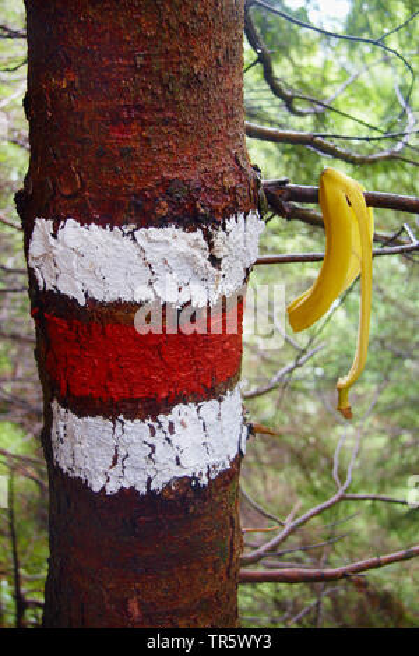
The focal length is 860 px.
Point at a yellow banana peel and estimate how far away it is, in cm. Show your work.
Pixel: (340, 267)
Edges: (340, 409), (342, 175)
Span in the image = √((342 - 340)² + (409 - 175)²) = 234 px
Real span ≈ 18.0 cm
Depth = focal length × real span / span in the image = 860 × 18.0 / 234 = 66.2 cm
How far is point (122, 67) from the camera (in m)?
0.551
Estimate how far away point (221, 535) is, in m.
0.634
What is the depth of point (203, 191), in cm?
57.0
